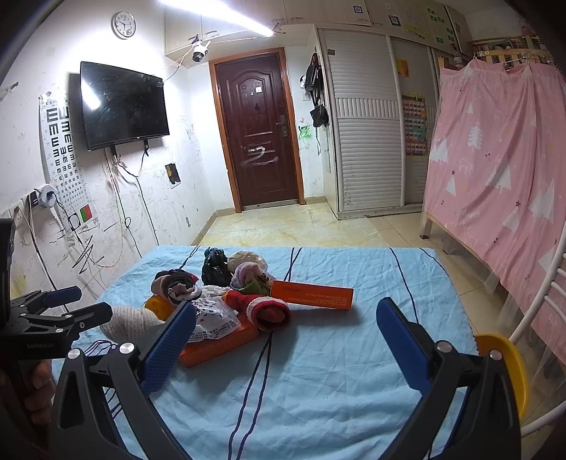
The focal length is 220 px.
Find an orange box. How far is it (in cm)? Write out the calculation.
Location: (293, 293)
Edges: (271, 290), (352, 299)
Apparent span = √((352 − 271)² + (299 − 290)²) = 81 px
Physical span ≈ 9.2 cm
Depth = focal length × physical span ÷ apparent span = 220 × 9.2 ÷ 81 = 25.0 cm
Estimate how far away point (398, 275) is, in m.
0.275
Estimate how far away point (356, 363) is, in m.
0.176
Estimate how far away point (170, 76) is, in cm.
143.1
